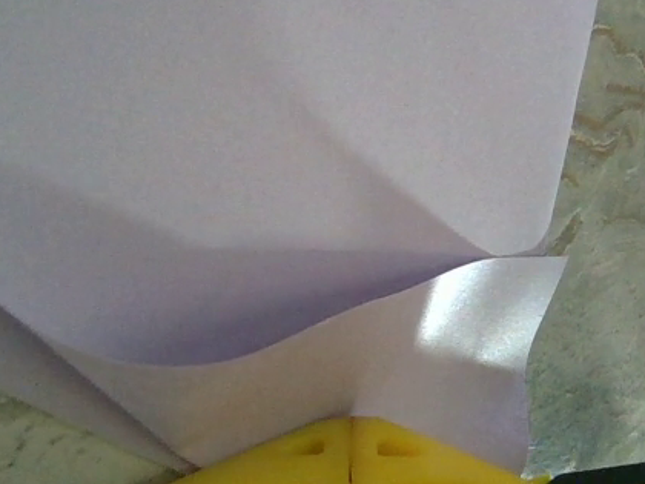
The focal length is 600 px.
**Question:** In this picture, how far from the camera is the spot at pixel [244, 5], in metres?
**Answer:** 0.064

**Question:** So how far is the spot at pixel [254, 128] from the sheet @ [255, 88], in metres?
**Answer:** 0.004

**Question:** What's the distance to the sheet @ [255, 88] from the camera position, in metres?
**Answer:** 0.068

